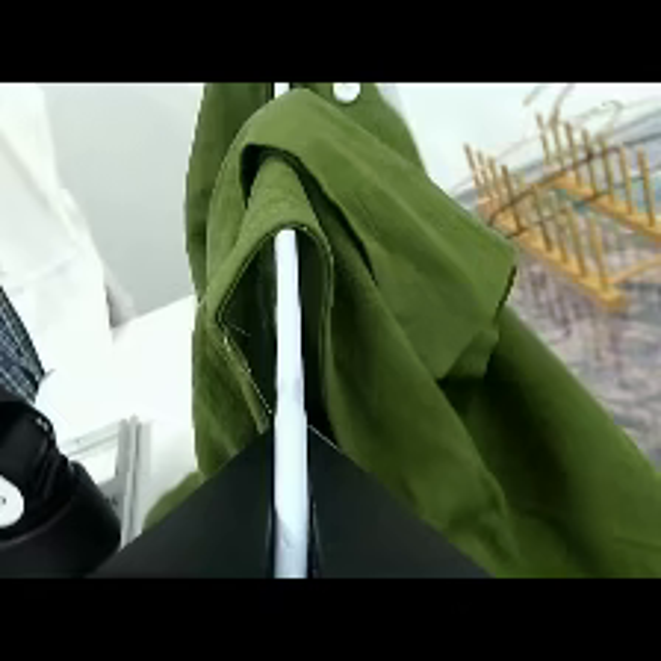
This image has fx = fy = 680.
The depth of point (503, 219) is 914 mm.
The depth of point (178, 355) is 977 mm.
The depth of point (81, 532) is 642 mm.
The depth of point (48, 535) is 618 mm.
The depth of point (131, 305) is 1067 mm.
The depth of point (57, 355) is 996 mm.
